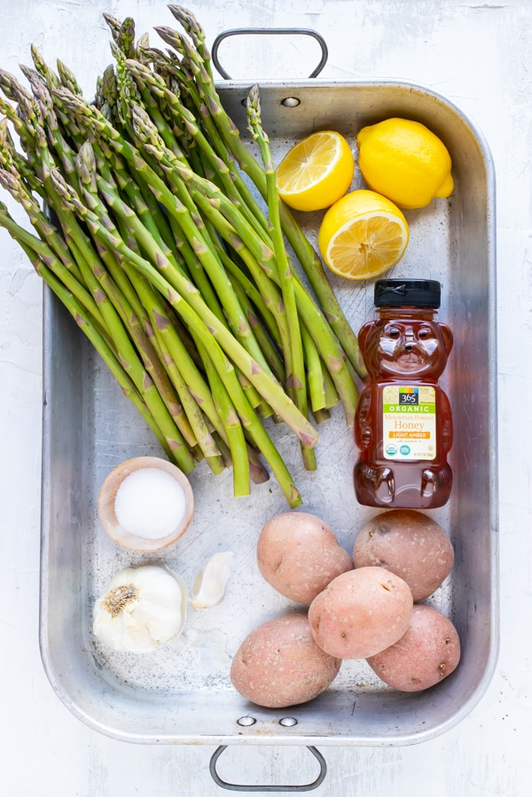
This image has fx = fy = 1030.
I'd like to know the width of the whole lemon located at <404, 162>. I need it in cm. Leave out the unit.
5.6
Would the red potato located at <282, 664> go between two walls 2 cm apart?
No
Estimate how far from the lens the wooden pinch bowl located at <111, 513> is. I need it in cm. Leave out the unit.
73.2
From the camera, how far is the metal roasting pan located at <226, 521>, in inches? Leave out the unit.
29.9
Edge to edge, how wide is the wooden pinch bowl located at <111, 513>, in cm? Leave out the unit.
6.7
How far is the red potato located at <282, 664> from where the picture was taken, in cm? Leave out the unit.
69.7
